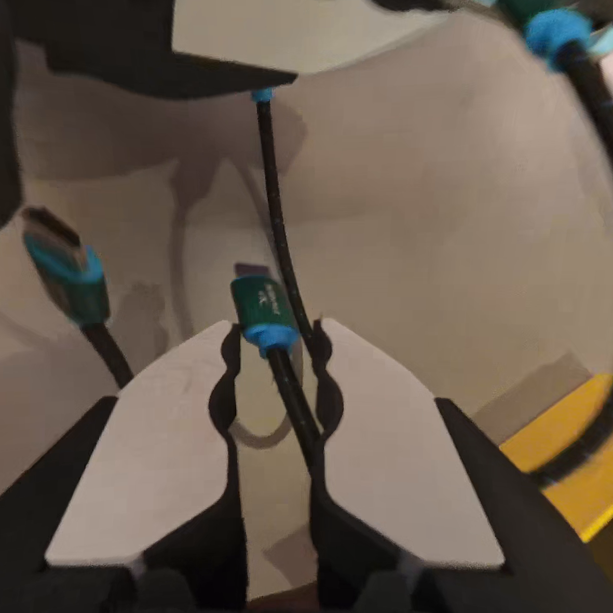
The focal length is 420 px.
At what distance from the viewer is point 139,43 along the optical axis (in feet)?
0.390

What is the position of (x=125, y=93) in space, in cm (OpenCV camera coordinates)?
(-9.4, -10.7, 22.4)

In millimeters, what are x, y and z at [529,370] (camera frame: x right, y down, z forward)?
(168, 52, 326)

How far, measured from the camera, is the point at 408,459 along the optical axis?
0.253 ft

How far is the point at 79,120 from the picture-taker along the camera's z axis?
0.212 metres

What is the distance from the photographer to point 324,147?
0.896 ft

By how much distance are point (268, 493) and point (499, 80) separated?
0.344 m

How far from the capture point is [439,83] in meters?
0.323

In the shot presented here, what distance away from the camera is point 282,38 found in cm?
13.1

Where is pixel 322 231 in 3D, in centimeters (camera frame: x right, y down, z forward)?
(0.9, -4.3, 26.4)

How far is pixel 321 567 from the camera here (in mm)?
225

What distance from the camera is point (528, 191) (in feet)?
1.148

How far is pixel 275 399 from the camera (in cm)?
23.3

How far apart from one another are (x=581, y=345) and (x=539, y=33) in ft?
1.013
